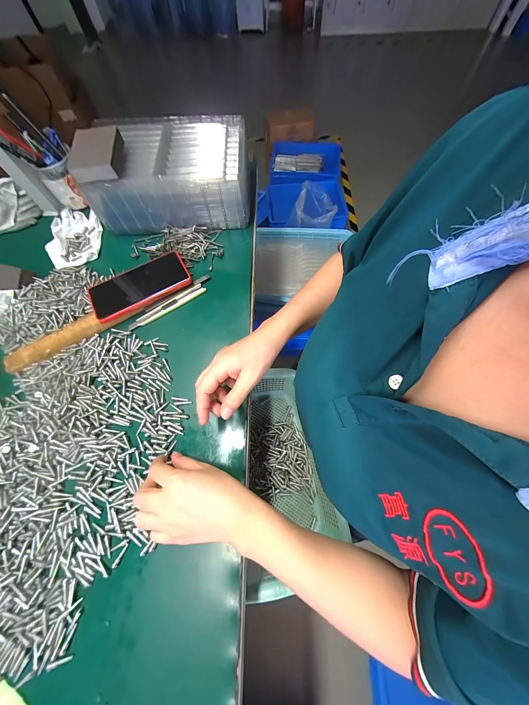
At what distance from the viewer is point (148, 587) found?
0.28m

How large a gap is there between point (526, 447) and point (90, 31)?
2.81 m

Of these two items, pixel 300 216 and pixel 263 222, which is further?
pixel 263 222

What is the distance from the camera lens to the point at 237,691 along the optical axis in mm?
242

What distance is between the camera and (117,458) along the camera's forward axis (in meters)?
0.33

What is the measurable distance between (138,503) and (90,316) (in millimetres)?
300

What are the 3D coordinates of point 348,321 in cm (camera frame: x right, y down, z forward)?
(7.8, -2.9, 22.8)

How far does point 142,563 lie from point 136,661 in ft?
0.27

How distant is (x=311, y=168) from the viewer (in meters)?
1.47

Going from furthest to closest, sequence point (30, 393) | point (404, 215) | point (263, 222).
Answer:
point (263, 222)
point (30, 393)
point (404, 215)

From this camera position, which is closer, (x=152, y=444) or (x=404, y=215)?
(x=404, y=215)

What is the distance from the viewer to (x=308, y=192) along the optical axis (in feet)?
3.44

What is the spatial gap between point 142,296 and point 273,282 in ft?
1.40

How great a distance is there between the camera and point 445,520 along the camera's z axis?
0.515 ft

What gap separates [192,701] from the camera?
24.0cm

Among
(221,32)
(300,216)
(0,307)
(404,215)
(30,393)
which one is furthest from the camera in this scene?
(221,32)

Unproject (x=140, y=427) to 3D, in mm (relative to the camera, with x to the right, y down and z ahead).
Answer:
(-174, 105, 344)

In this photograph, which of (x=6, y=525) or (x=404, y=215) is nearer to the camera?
(x=404, y=215)

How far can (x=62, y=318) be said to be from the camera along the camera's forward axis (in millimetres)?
402

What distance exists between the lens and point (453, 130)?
0.18 m

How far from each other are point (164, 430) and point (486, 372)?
34.6 centimetres

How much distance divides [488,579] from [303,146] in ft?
6.00

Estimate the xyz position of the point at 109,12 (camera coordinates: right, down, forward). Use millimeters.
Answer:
(-912, -2002, 1451)
